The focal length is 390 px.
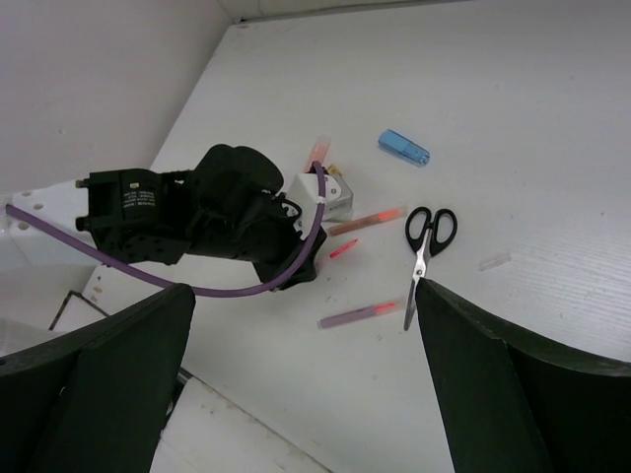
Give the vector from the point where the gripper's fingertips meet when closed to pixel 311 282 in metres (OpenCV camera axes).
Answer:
(-0.004, 0.041, 0.398)

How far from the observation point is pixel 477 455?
0.09 meters

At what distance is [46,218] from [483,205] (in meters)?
0.45

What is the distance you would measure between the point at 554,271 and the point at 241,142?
0.56m

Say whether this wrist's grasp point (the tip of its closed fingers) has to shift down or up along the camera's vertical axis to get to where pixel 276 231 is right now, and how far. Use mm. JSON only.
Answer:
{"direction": "up", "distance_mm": 28}

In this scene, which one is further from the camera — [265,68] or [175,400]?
[265,68]

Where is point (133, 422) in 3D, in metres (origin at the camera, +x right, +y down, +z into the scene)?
(-0.048, 0.048, 0.101)

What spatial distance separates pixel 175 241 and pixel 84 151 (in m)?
0.56

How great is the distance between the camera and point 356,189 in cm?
57.1

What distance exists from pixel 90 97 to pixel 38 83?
0.282 feet

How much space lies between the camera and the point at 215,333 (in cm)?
59.4

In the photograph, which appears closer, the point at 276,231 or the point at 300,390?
the point at 276,231

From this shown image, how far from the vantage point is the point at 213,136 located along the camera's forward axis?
781mm

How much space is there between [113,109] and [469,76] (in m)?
0.68

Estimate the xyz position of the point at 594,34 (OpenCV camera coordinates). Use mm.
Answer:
(351, -259, 488)

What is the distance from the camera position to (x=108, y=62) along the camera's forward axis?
2.502 feet

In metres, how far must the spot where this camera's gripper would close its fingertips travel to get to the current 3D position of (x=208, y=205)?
0.21

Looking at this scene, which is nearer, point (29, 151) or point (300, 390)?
point (300, 390)

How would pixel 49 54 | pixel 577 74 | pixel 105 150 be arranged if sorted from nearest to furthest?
1. pixel 577 74
2. pixel 49 54
3. pixel 105 150

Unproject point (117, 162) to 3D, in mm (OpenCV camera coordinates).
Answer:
(-423, -163, 820)

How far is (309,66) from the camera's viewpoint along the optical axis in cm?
72.6

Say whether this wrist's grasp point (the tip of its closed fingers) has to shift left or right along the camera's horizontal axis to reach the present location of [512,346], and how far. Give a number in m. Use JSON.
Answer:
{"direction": "right", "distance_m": 0.047}

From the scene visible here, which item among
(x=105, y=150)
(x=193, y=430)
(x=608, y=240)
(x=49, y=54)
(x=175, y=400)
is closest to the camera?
(x=608, y=240)

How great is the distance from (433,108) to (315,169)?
0.25 metres

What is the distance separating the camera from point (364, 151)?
59.0cm

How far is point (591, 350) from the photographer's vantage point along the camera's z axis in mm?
370

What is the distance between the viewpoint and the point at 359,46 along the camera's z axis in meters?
0.68
